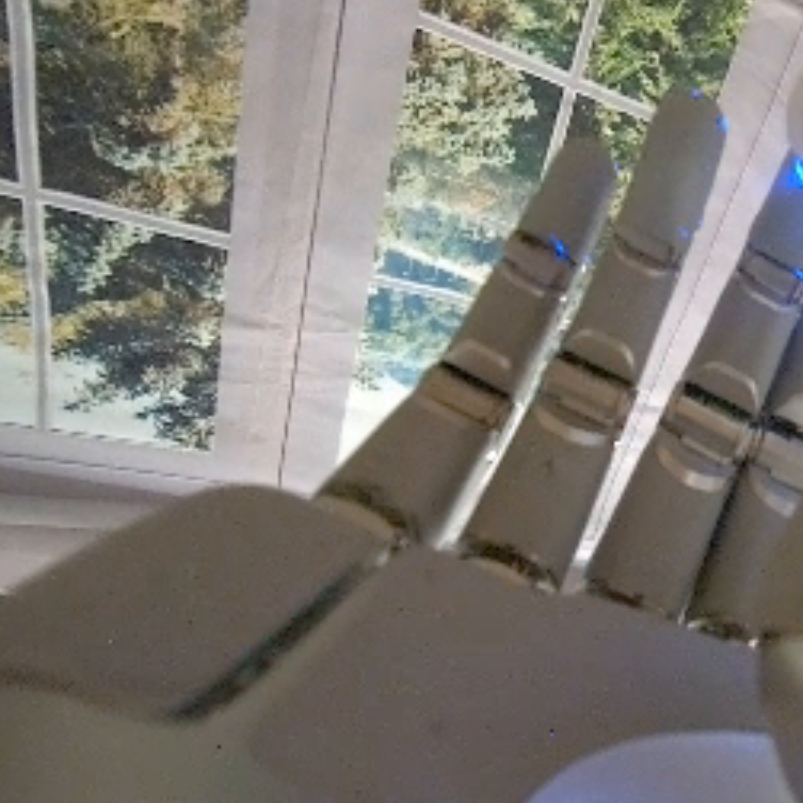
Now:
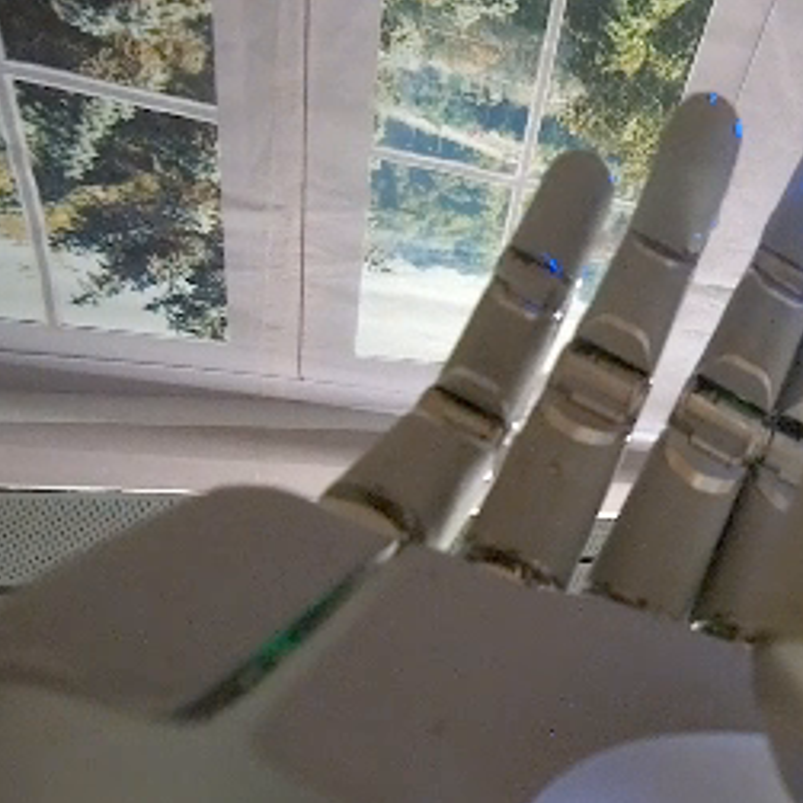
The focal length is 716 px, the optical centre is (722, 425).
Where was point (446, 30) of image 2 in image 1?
[448, 175]
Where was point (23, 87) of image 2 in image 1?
[52, 212]
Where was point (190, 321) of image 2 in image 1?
[177, 430]
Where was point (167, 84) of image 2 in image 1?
[187, 213]
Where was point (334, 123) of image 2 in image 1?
[337, 252]
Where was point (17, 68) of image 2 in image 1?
[49, 195]
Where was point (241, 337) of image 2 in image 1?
[225, 447]
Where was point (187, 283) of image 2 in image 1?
[179, 394]
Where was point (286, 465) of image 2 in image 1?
hidden
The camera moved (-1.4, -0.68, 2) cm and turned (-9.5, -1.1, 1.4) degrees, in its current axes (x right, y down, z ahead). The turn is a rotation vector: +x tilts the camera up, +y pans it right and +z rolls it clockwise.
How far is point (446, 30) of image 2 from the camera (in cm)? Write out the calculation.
Same point in image 1: (448, 175)
Lens distortion: small, but non-square pixels can throw off triangulation
Estimated depth ≈ 51.4 cm
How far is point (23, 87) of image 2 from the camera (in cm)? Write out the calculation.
Same point in image 1: (52, 212)
Lens distortion: small, but non-square pixels can throw off triangulation
Estimated depth ≈ 46.3 cm
